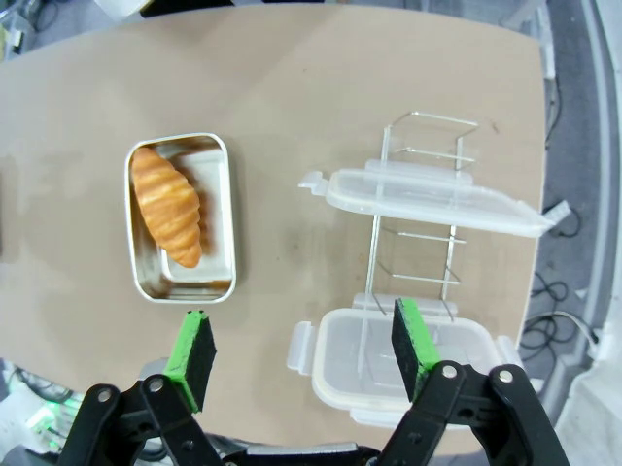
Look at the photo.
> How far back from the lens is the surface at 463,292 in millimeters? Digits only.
401
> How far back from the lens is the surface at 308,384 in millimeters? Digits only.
420
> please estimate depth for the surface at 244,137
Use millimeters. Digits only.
412
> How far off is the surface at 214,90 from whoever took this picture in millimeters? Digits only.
412
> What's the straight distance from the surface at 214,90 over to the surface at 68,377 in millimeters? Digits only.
523
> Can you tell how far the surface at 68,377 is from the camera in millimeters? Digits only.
471
